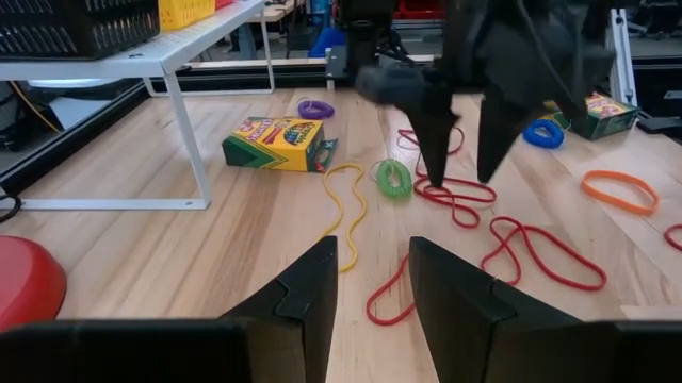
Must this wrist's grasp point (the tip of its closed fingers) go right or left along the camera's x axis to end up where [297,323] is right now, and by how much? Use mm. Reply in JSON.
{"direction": "left", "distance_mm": 18}

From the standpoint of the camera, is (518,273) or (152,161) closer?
(518,273)

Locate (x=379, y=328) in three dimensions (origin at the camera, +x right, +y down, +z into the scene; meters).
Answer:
(0.023, 0.085, 0.219)

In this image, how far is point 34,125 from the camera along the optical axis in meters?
2.086

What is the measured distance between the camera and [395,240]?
0.282 m

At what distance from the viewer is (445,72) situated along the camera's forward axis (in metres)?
0.250

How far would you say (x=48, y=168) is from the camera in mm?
391

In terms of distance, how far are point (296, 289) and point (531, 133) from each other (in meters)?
0.415

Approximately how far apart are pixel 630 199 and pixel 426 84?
237mm

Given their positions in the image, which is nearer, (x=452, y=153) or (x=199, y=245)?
(x=199, y=245)

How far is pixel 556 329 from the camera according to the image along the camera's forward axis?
0.141 feet

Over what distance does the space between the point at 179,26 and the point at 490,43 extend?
0.278 meters

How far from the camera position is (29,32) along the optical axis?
0.230 metres

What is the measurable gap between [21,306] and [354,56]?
0.500 meters

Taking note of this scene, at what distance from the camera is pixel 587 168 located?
35.7 centimetres

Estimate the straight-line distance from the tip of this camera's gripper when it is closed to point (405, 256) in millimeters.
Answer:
163

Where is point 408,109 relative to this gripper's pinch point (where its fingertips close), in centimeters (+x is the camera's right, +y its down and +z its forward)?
(3.4, -7.8, 12.7)

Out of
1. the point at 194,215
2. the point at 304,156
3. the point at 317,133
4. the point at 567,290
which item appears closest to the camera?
the point at 567,290

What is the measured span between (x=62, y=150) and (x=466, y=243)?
46.8cm

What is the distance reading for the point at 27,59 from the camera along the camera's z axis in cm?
24.5

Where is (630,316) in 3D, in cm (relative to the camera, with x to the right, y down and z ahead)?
(18.3, 7.8, 21.8)

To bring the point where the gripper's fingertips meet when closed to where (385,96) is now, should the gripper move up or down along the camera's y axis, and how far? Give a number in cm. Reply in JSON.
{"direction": "up", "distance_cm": 8.3}

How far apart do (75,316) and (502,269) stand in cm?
30.3

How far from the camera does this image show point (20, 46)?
238mm

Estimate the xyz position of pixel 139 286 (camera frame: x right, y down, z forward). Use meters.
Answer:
(-0.151, 0.068, 0.253)

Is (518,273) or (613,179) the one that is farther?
(613,179)

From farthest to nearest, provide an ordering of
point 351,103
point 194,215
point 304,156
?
1. point 351,103
2. point 304,156
3. point 194,215
